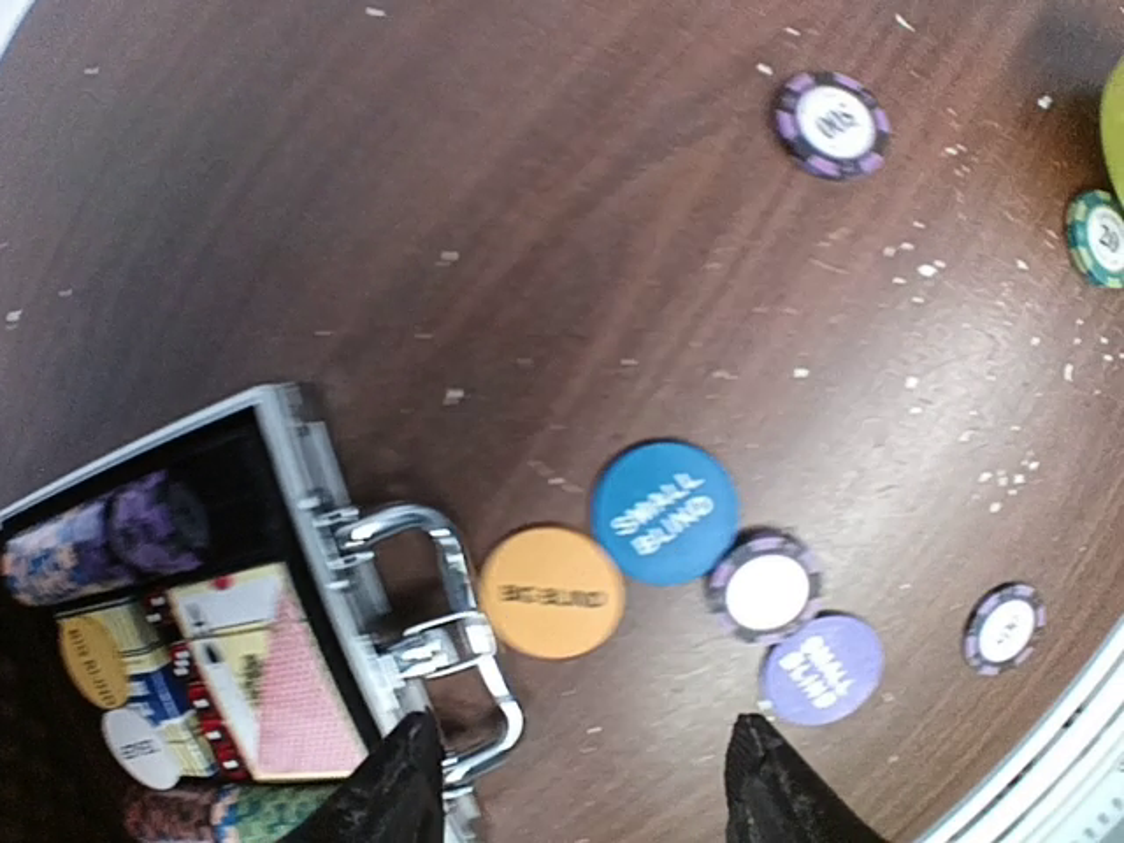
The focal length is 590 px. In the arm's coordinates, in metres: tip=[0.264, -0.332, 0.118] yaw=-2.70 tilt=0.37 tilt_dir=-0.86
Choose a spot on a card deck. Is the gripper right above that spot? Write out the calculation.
Card deck: at (283, 694)
Going straight down, the gripper lands at: (614, 573)
Gap right in the picture ~ -0.121 m
Gap up in the picture ~ -0.051 m
Picture right, in the arm's axes = (cos(yaw), sin(yaw)) = (cos(-2.70), sin(-2.70)) = (-0.904, -0.427)
Picture up, in the arm's axes = (-sin(yaw), cos(yaw)) = (0.427, -0.904)
Move = gap right * picture right + gap up * picture up = -0.121 * (-0.904, -0.427) + (-0.051) * (0.427, -0.904) = (0.088, 0.098) m
Goal = tip + move = (0.264, -0.332) + (0.088, 0.098) = (0.352, -0.234) m
Length of the move = sqrt(0.088**2 + 0.098**2) = 0.132 m
Lined up (within 0.02 m)? 0.132 >= 0.02, so no
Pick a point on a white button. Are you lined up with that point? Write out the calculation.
White button: at (143, 747)
Going straight down, the gripper lands at: (614, 573)
Gap right in the picture ~ -0.216 m
Gap up in the picture ~ -0.102 m
Picture right, in the arm's axes = (cos(yaw), sin(yaw)) = (cos(-2.70), sin(-2.70)) = (-0.904, -0.427)
Picture up, in the arm's axes = (-sin(yaw), cos(yaw)) = (0.427, -0.904)
Move = gap right * picture right + gap up * picture up = -0.216 * (-0.904, -0.427) + (-0.102) * (0.427, -0.904) = (0.152, 0.184) m
Goal = tip + move = (0.264, -0.332) + (0.152, 0.184) = (0.416, -0.148) m
Length of the move = sqrt(0.152**2 + 0.184**2) = 0.239 m
Lined up (within 0.02 m)? 0.239 >= 0.02, so no
